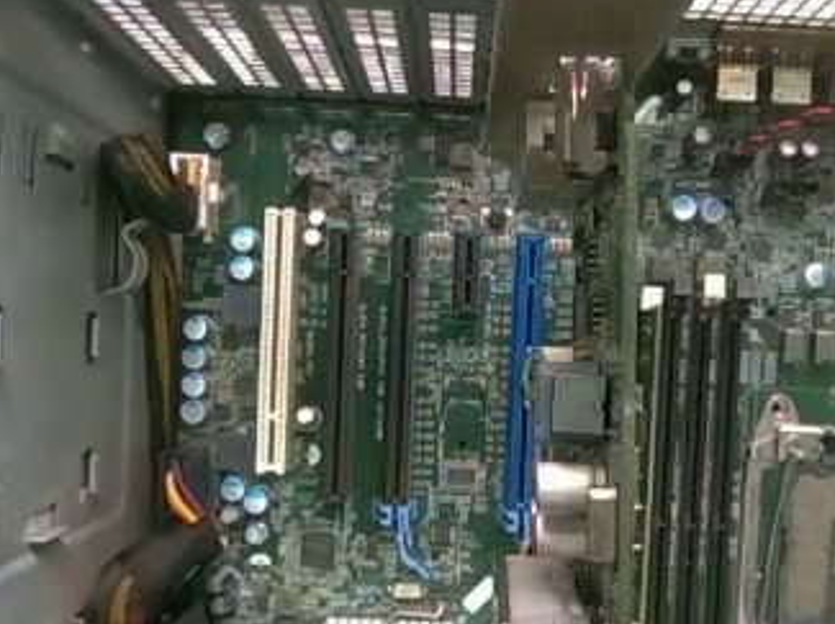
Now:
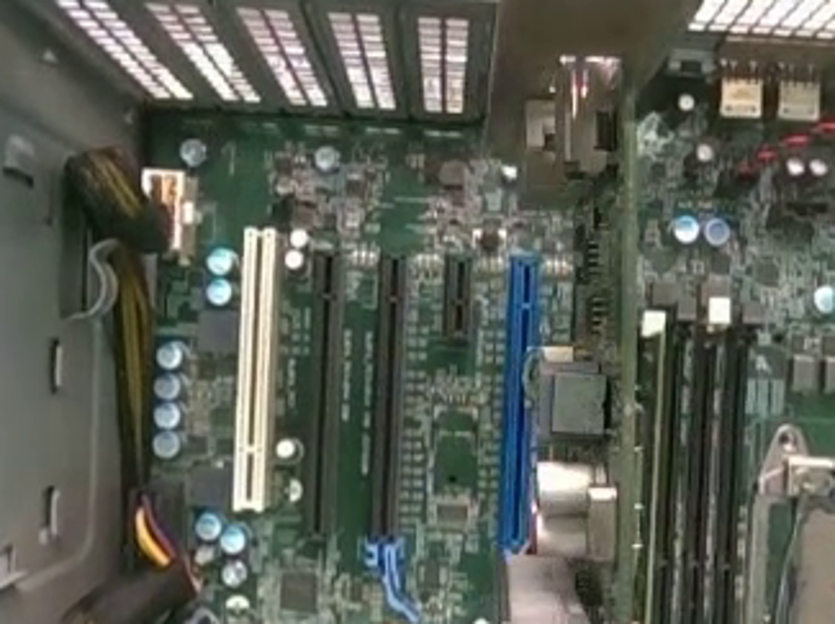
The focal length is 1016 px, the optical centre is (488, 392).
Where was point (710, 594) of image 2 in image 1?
[705, 552]
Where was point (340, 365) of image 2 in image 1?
[355, 338]
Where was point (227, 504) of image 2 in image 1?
[250, 467]
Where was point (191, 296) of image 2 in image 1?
[215, 272]
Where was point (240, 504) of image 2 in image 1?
[262, 467]
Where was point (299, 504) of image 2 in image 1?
[317, 468]
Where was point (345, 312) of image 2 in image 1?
[360, 287]
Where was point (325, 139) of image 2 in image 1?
[340, 123]
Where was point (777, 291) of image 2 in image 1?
[770, 267]
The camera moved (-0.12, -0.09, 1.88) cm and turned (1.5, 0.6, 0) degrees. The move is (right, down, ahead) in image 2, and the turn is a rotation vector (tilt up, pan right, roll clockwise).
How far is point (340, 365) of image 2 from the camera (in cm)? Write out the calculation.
Same point in image 1: (355, 338)
Lens distortion: small
With the camera's turn undone = (355, 338) rotated by (-1.5, -0.6, 0) degrees = (344, 365)
Parallax in x = 344 - 340 = 4 px, too small to triangulate
Depth by eye ~ 31.7 cm
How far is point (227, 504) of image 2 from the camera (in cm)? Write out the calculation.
Same point in image 1: (250, 467)
Lens distortion: small
With the camera's turn undone = (250, 467) rotated by (-1.5, -0.6, 0) degrees = (238, 494)
Parallax in x = 238 - 227 = 11 px
Pixels from centre = 238 - 488 = -250 px
Depth = (focal length * move right - pixels from centre * move ahead) / parallax = (1016 * (-0.12) - (-250) * 1.88) / 11 = (-121.92 - (-470)) / 11 = 348.08 / 11 = 31.6 cm
